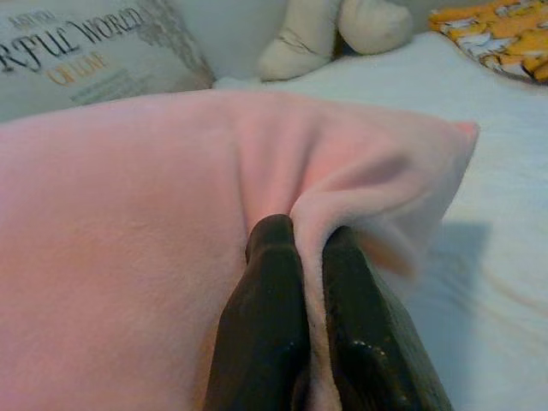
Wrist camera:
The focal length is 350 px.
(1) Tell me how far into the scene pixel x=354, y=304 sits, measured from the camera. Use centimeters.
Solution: 6.1 cm
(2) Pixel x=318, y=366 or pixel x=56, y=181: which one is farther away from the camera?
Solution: Pixel x=56, y=181
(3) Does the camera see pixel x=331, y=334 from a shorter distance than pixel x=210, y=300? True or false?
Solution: True
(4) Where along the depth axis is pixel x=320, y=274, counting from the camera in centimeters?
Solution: 7.0 cm
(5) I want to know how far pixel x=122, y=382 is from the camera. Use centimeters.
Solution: 7.0 cm
